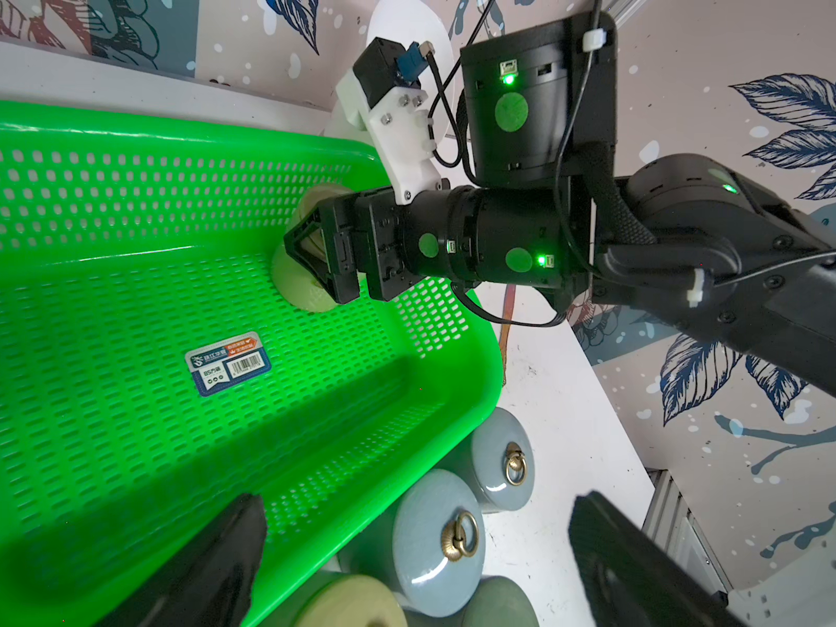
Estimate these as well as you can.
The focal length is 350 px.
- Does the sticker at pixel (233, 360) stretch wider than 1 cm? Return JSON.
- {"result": true}
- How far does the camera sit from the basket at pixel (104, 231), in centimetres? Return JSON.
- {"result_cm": 24.0}
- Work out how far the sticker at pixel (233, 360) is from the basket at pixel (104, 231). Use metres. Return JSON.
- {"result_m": 0.118}
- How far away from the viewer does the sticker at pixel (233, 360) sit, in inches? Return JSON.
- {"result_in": 11.1}
